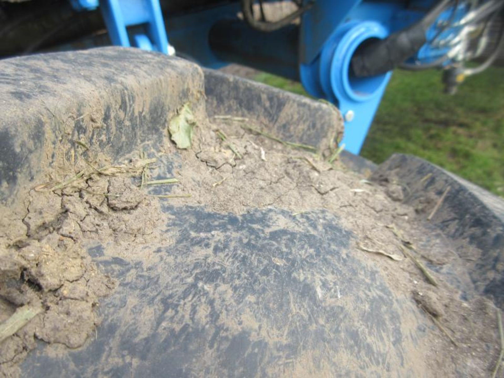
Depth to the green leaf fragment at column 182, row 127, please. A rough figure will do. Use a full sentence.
From the viewpoint of this photo, the green leaf fragment at column 182, row 127 is 27 inches away.
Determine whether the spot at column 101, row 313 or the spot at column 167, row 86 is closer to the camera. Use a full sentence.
When the spot at column 101, row 313 and the spot at column 167, row 86 are compared by distance to the camera, the closer is the spot at column 101, row 313.
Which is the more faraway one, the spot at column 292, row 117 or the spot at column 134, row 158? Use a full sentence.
Between the spot at column 292, row 117 and the spot at column 134, row 158, the more distant from the lens is the spot at column 292, row 117.
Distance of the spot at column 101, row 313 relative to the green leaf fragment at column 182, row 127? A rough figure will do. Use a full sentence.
Measured in 3D, the distance from the green leaf fragment at column 182, row 127 to the spot at column 101, row 313 is 10 inches.
